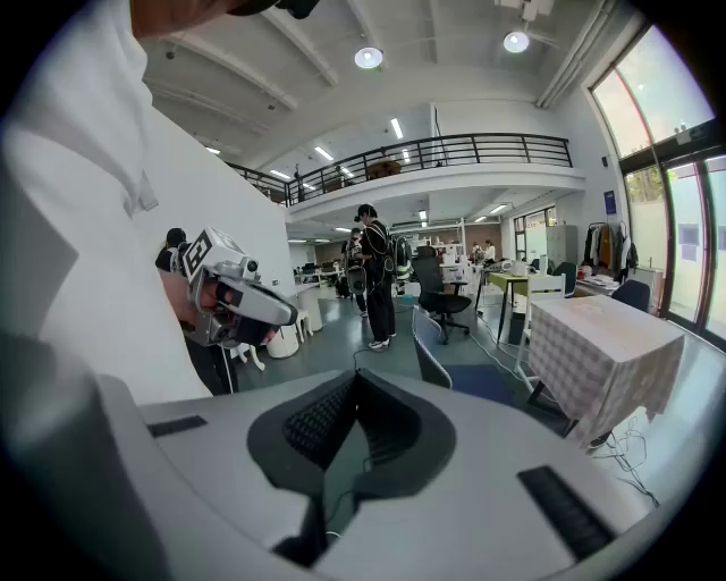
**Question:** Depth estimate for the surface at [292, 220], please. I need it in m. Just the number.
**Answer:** 4.72

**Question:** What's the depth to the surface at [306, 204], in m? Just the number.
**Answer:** 4.32

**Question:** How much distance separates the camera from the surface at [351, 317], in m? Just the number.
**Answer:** 3.23

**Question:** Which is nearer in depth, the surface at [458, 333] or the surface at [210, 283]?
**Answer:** surface at [210, 283]

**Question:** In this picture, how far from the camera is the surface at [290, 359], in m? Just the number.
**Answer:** 1.94

